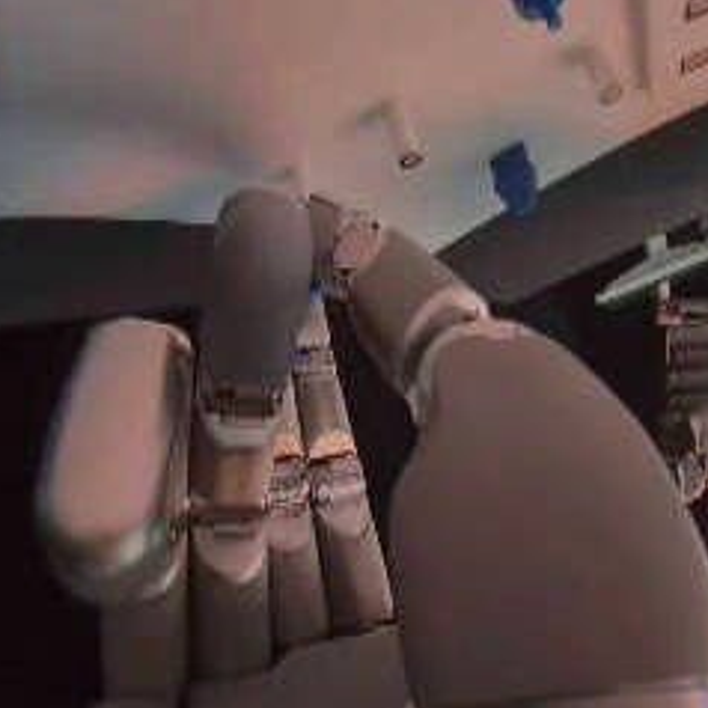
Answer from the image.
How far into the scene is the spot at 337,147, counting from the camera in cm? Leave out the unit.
14.0

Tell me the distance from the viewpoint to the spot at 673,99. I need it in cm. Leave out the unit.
14.5

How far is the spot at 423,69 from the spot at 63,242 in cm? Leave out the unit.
14.2

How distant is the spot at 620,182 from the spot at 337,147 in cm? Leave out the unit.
23.6

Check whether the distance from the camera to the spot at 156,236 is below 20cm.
Yes.

